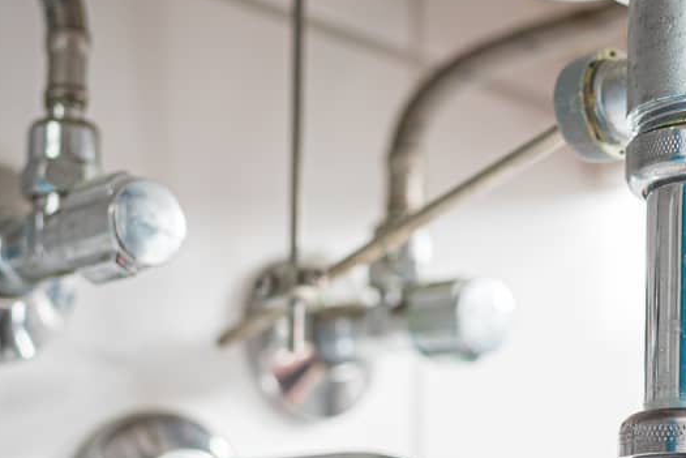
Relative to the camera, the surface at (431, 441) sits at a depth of 77 centimeters.
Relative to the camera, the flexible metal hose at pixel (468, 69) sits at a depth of 74 centimeters.
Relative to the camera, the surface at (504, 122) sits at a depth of 81 centimeters.
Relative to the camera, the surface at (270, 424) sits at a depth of 73 centimeters.
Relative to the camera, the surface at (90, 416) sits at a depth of 68 centimeters.
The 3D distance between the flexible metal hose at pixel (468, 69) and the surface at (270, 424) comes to 12 centimeters.
